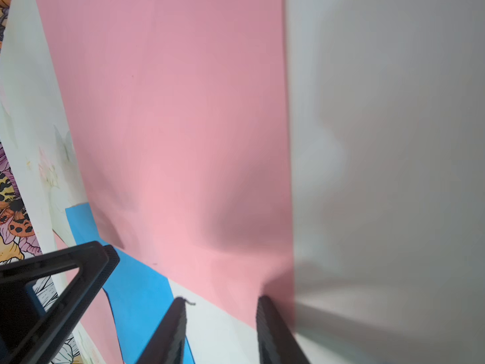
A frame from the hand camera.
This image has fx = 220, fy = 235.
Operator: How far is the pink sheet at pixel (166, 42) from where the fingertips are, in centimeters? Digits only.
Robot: 10.0
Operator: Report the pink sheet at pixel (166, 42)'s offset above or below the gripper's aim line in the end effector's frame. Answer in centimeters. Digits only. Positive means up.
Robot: 9.2
